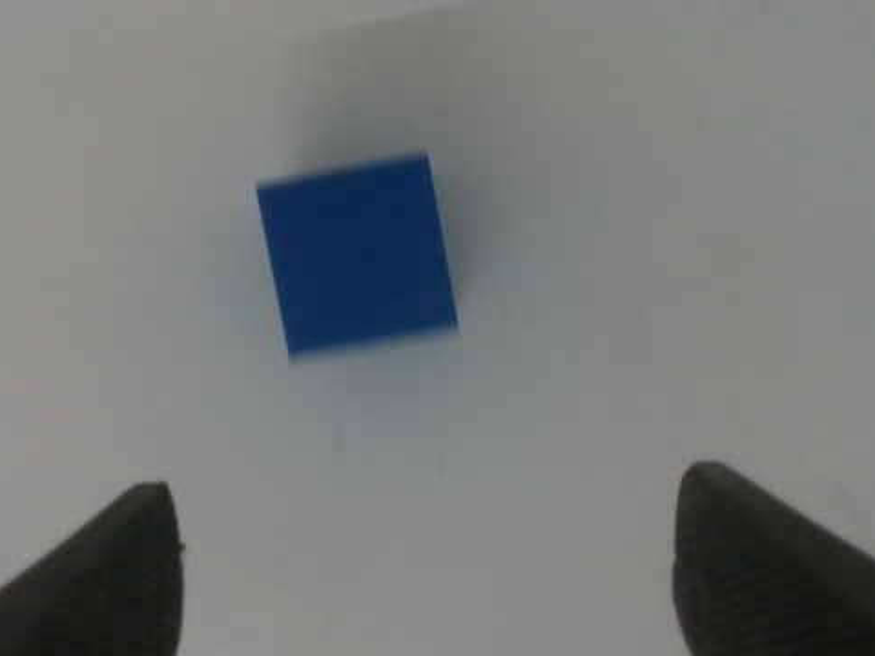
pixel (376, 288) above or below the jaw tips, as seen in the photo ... above
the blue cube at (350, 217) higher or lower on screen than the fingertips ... higher
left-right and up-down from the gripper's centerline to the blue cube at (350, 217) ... left by 19 millimetres, up by 17 millimetres
